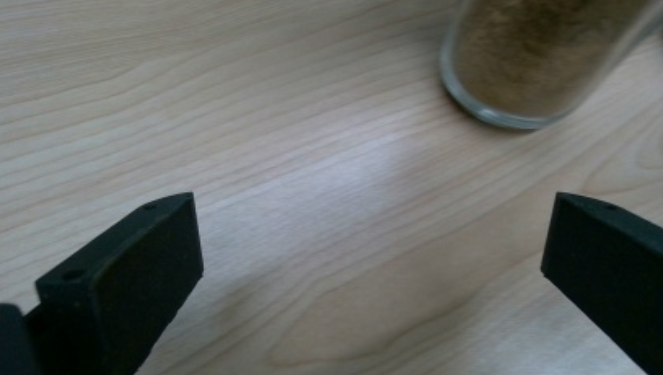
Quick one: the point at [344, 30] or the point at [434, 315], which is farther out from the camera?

Of the point at [434, 315] and the point at [344, 30], the more remote from the camera is the point at [344, 30].

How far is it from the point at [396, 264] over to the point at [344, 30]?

Measured in 3D, the distance from the point at [396, 264] to the point at [344, 30] is 12.3 cm.

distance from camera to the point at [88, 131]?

By my estimate, the point at [88, 131] is 14.7 cm from the camera.

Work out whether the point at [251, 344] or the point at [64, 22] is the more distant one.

Comparing the point at [251, 344] with the point at [64, 22], the object at greater depth is the point at [64, 22].

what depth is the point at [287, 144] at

By my estimate, the point at [287, 144] is 15.4 cm from the camera.

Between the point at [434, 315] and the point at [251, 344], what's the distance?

The 3D distance between the point at [434, 315] and the point at [251, 344] comes to 6.5 cm.

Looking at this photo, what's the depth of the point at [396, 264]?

From the lens, the point at [396, 264] is about 13.5 cm away.

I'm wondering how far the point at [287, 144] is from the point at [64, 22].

Measured point to point, the point at [64, 22] and the point at [287, 144] are 13.1 cm apart.

